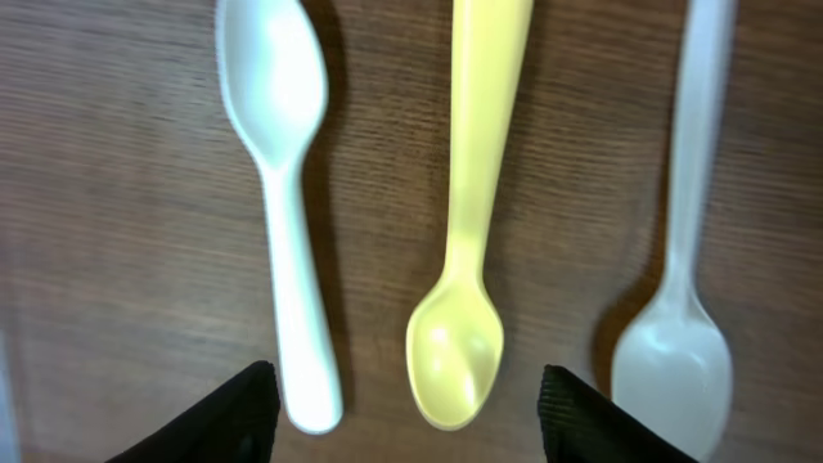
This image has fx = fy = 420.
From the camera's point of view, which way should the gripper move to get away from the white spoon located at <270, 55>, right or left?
Right.

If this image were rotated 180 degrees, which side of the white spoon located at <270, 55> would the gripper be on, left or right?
Left.

